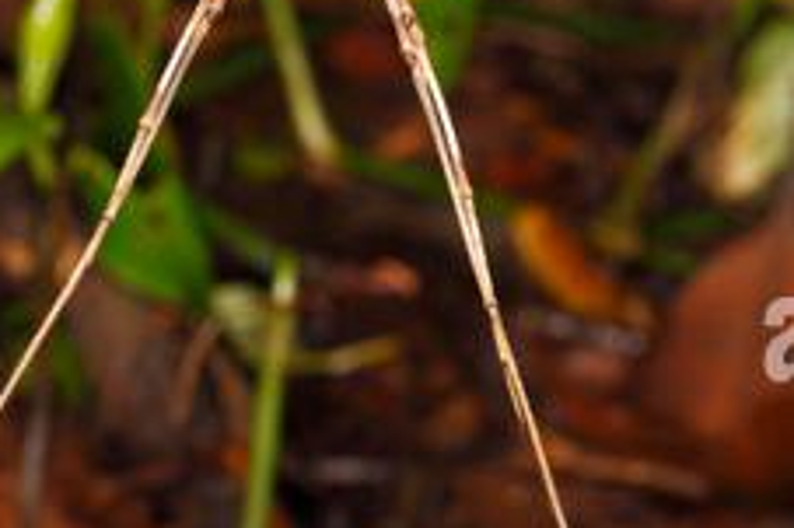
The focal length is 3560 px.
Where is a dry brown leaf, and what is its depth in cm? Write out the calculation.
Position in the image: (571, 270)
Edge pixels: (515, 215), (645, 326)
Size in pixels = sqrt((645 - 515)^2 + (326 - 215)^2) = 171 px
Actual size ≈ 1.8 cm
Depth = focal length * actual size / size in pixels = 3560 * 1.8 / 171 = 37.5 cm
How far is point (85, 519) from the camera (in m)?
0.330
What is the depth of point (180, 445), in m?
0.343
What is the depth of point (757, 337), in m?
0.356
